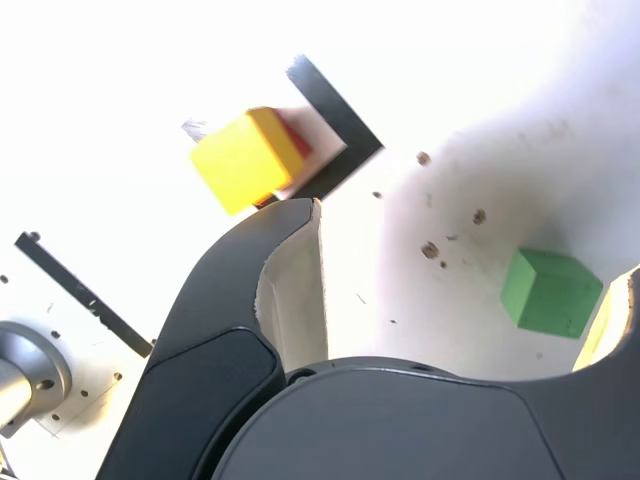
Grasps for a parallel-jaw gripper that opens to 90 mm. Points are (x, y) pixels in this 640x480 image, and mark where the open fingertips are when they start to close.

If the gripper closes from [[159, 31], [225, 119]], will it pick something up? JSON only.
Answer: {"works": false, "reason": "finger_hits_object"}

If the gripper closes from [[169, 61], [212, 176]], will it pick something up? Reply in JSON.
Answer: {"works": false, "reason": "finger_hits_object"}

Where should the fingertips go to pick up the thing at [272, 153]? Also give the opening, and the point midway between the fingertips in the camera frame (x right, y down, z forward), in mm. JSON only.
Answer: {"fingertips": [[218, 121], [279, 200]], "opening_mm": 55, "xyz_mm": [-38, -45, 221]}

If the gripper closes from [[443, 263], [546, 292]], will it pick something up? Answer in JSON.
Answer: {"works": false, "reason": "finger_hits_object"}

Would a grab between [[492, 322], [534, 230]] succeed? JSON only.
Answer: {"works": true}

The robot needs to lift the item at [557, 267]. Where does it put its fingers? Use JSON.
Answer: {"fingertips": [[536, 340], [567, 225]]}

